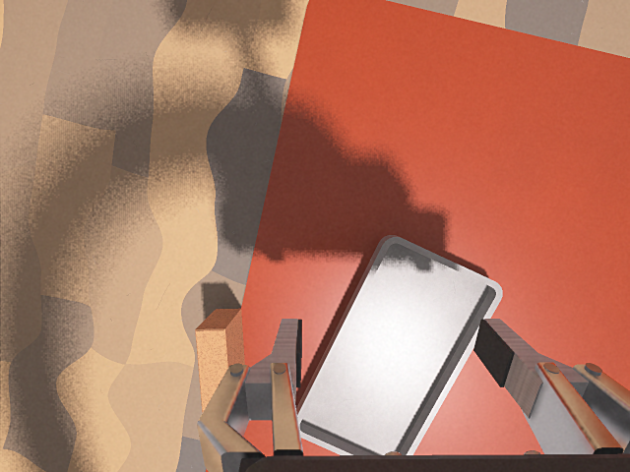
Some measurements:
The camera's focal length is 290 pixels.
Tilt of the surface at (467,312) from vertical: 90 deg
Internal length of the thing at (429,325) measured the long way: 0.14 metres
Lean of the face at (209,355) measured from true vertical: 90 deg
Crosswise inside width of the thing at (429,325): 0.07 metres
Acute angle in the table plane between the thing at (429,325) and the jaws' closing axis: 65 deg
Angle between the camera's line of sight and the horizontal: 83 deg
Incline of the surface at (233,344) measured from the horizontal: 90 deg
